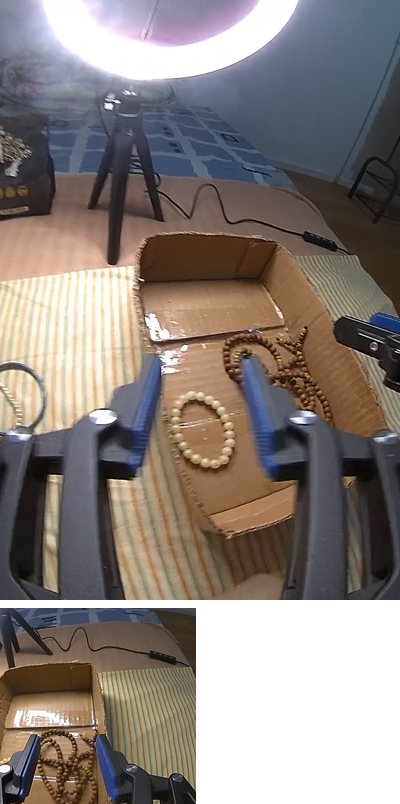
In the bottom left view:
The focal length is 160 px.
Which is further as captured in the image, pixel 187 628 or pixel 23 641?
pixel 187 628

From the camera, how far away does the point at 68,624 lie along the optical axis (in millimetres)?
493

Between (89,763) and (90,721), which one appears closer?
(89,763)

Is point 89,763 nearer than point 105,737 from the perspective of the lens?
No

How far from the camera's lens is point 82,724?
24.7 cm

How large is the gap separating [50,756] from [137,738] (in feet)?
0.431

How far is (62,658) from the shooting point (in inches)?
14.37

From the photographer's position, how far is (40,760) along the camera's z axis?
0.687 feet

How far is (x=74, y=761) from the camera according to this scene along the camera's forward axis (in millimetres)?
209

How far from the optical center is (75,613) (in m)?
0.564

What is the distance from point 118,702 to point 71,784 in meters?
0.156

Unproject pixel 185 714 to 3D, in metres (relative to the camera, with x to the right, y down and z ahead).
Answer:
(0.159, 0.016, 0.256)

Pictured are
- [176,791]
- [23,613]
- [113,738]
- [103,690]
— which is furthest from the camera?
[23,613]

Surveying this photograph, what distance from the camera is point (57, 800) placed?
174 mm

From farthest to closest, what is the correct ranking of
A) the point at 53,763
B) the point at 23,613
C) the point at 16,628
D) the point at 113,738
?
the point at 23,613 → the point at 16,628 → the point at 113,738 → the point at 53,763

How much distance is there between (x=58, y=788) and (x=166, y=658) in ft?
1.138

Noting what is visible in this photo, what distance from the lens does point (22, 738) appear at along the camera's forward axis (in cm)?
23.1

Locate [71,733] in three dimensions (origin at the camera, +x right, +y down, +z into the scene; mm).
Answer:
(-40, 42, 239)

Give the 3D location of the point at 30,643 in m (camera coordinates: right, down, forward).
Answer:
(-0.195, -0.186, 0.415)

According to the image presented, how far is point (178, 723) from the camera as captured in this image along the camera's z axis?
247mm

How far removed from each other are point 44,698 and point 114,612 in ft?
1.616

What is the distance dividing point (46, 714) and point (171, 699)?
0.226 m

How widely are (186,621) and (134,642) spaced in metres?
1.372
